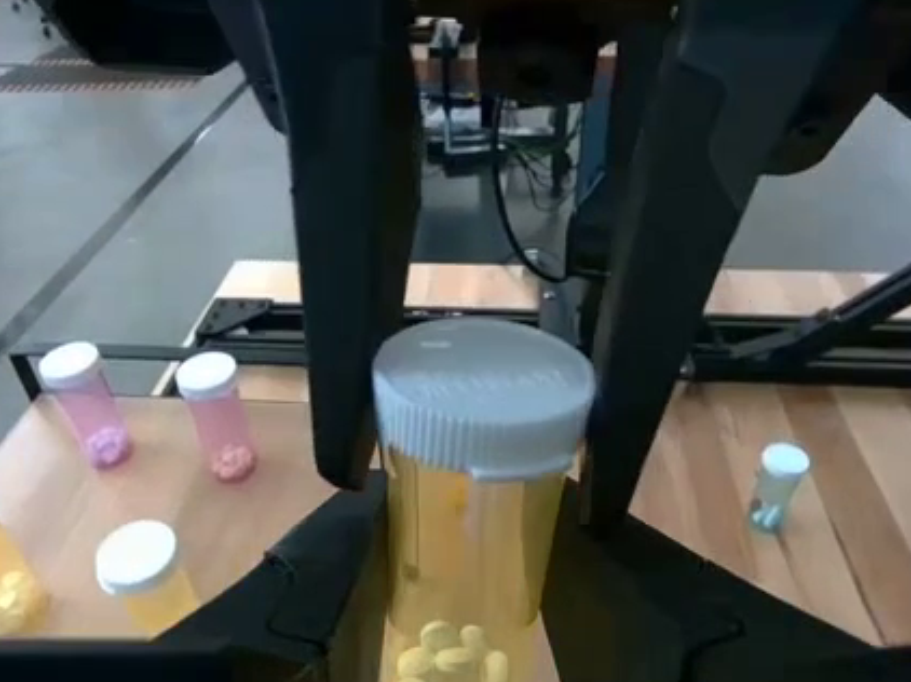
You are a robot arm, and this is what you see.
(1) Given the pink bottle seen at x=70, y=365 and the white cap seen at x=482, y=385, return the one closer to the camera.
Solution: the white cap
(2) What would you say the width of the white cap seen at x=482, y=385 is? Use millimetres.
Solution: 26 mm
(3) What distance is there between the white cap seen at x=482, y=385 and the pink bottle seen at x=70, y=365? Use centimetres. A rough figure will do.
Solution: 29 cm
